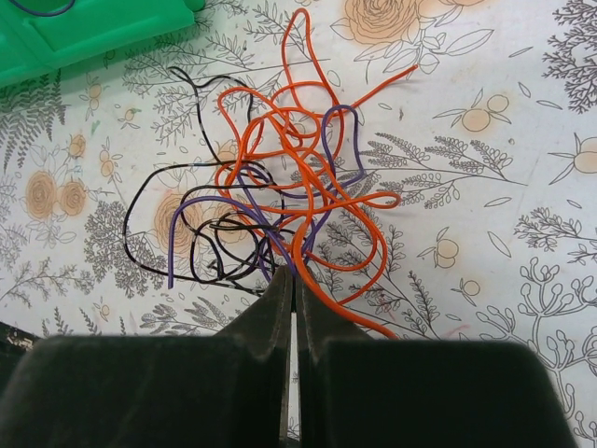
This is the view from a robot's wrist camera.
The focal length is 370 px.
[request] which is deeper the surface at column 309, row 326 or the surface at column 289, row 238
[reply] surface at column 289, row 238
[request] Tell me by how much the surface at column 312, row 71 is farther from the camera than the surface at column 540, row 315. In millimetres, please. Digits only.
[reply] 45
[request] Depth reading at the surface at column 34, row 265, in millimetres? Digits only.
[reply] 297
